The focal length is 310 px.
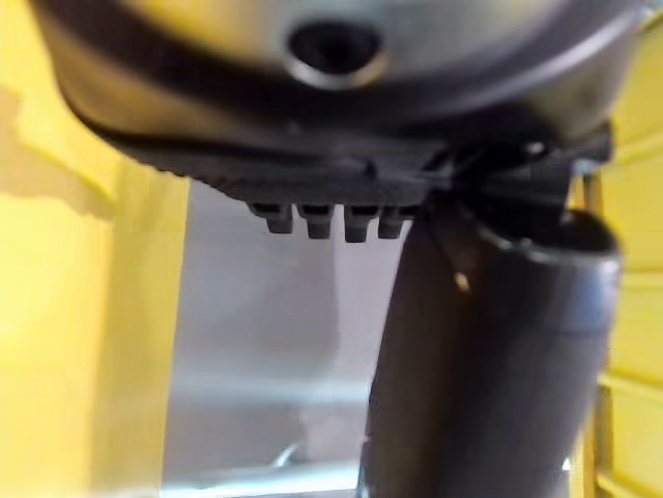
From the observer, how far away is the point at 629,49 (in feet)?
0.14

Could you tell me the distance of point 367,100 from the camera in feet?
0.14

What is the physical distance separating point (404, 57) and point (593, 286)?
4.2 cm

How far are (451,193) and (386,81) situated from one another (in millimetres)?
23

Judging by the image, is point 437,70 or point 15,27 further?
point 15,27

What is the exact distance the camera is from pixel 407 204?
0.257 ft

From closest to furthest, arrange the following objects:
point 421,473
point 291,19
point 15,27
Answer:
1. point 291,19
2. point 421,473
3. point 15,27

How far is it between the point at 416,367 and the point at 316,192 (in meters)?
0.04

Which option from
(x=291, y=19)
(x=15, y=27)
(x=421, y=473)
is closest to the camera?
(x=291, y=19)

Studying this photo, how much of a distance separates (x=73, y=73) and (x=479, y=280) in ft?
0.22

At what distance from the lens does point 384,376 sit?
0.07 metres

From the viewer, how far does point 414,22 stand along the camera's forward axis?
1.54 inches

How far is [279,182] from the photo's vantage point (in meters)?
0.06

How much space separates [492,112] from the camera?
4.4 cm

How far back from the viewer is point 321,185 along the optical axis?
0.210 feet

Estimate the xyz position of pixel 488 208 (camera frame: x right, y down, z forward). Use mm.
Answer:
(24, -10, 52)

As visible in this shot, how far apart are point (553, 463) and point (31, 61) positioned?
0.952 ft

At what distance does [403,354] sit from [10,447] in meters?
0.24

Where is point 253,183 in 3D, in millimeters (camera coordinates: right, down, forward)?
(-19, -17, 63)

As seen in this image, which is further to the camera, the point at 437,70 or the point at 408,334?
the point at 408,334

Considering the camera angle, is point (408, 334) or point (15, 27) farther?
point (15, 27)

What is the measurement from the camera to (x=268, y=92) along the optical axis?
0.144 ft

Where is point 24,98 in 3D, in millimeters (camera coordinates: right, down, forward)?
(-181, -94, 169)
